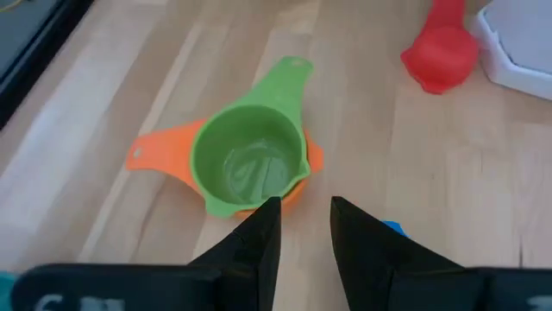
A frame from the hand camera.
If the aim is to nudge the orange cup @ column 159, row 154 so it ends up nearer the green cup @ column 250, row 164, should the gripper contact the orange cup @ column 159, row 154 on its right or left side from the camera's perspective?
left
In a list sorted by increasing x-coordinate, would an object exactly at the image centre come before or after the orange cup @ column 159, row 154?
after
